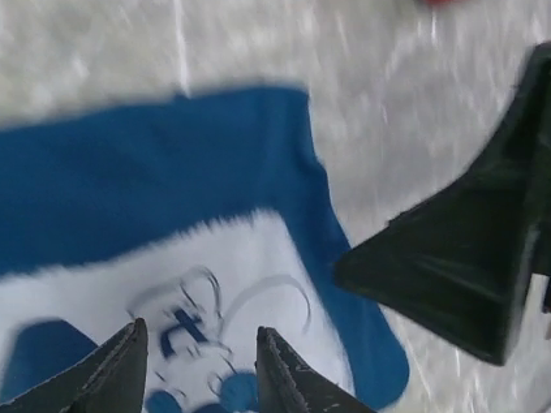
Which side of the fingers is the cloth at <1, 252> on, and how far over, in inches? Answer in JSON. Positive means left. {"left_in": 3.4}
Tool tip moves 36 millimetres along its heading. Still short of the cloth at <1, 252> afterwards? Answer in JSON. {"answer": true}
